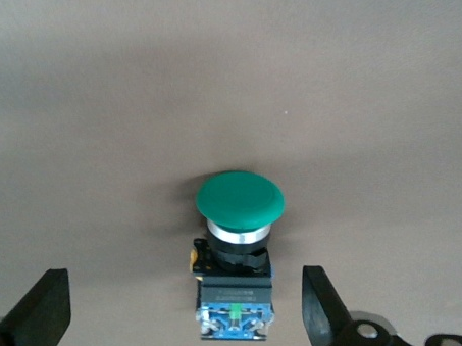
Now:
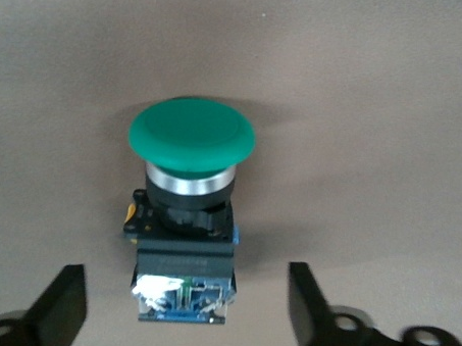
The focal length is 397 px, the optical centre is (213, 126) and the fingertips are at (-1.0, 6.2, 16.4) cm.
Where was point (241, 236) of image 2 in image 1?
[273, 272]
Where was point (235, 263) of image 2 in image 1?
[273, 292]
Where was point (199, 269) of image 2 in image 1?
[247, 298]
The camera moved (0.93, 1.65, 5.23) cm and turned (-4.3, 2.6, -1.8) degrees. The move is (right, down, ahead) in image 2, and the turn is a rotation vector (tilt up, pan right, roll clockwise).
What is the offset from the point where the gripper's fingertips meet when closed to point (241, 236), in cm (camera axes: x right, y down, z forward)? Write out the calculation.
Match in image 1: (273, 272)
Lens distortion: small
With the camera's turn undone = (273, 272) rotated by (4.3, -2.6, 1.8) degrees = (249, 240)
Disparity in x = 249 - 241 = 8 px, too small to triangulate
Estimated depth ≈ 16.3 cm
Right of the camera = (x - centre x) × depth / focal length = (241 - 213) × 16.3 / 397 = 1.1 cm
Down from the camera = (y - centre y) × depth / focal length = (236 - 126) × 16.3 / 397 = 4.5 cm
Offset = (right, down, depth) - fingertips = (1.1, 4.5, 16.3) - (-1.0, 6.2, 16.4) = (2.1, -1.7, -0.1) cm
Between the fingers? maybe
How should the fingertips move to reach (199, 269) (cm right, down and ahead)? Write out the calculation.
Match in image 1: (247, 298)
Lens distortion: small
With the camera's turn undone = (247, 298) rotated by (4.3, -2.6, 1.8) degrees = (223, 264)
Disparity in x = 223 - 199 = 24 px
Pixels from centre = 223 - 213 = 10 px
Depth = (focal length × move right - pixels from centre × move ahead) / disparity = (397 × 0.93 - 10 × 5.23) / 24 = (369.21 - 52.3) / 24 = 316.91 / 24 = 13.2 cm
Right of the camera = (x - centre x) × depth / focal length = (199 - 213) × 13.2 / 397 = -0.5 cm
Down from the camera = (y - centre y) × depth / focal length = (269 - 126) × 13.2 / 397 = 4.8 cm
Offset = (right, down, depth) - fingertips = (-0.5, 4.8, 13.2) - (-1.0, 6.2, 16.4) = (0.5, -1.4, -3.2) cm
Between the fingers? maybe
